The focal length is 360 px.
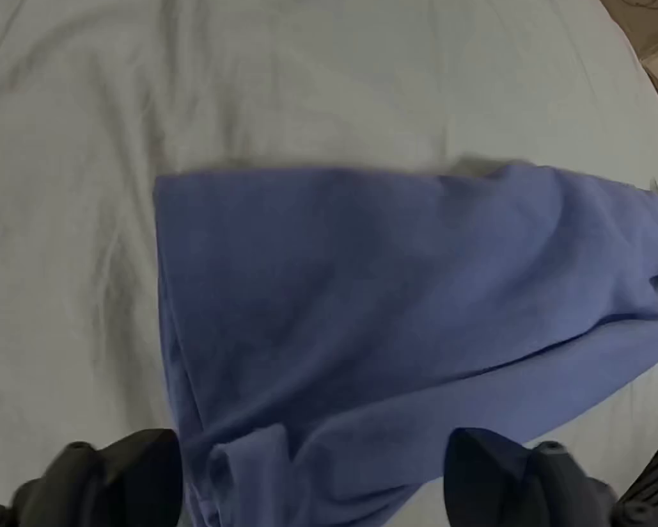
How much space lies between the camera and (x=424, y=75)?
19.8 cm

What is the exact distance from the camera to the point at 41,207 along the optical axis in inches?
4.53

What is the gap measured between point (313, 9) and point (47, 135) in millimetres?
156

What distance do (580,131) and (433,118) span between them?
0.18 m

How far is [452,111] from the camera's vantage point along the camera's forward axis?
7.88 inches

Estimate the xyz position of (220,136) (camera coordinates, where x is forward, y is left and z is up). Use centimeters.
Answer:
(14.6, 4.6, 5.5)

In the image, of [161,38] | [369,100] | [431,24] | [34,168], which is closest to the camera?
[34,168]

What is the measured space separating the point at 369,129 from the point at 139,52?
0.393 ft

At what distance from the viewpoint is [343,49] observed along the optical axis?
0.589 feet

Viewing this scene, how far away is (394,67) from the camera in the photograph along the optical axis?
19.0cm

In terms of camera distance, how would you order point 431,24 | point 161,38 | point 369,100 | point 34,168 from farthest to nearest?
point 431,24 → point 369,100 → point 161,38 → point 34,168

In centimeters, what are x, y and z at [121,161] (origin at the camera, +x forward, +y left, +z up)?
(12.9, 8.4, 4.3)

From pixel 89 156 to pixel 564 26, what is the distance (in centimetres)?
50.2

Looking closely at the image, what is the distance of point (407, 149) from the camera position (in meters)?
0.18

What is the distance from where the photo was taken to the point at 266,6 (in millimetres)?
168

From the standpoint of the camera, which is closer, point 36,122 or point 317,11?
point 36,122

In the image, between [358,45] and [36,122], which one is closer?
[36,122]

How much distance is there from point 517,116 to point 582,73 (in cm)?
19.7

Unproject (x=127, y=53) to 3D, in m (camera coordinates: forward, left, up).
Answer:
(0.136, 0.094, 0.101)

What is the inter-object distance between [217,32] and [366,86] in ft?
0.27

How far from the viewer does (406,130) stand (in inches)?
7.19

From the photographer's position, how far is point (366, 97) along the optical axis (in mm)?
178

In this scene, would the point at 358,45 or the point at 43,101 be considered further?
the point at 358,45
